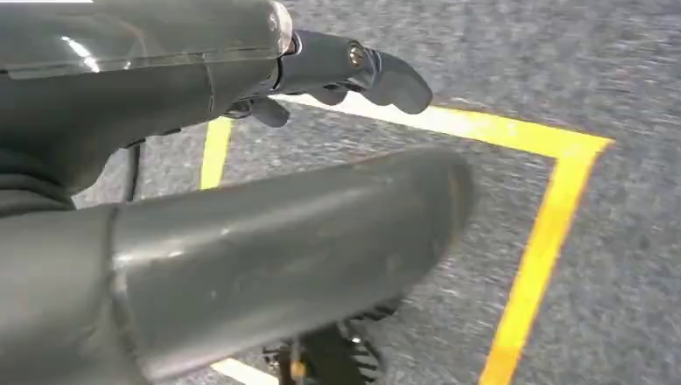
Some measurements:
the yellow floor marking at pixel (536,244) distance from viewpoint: 61.1 cm
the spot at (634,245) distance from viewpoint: 57.3 cm
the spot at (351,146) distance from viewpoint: 66.0 cm
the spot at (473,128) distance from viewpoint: 59.8 cm
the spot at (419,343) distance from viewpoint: 70.9 cm
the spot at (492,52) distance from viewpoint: 56.7 cm
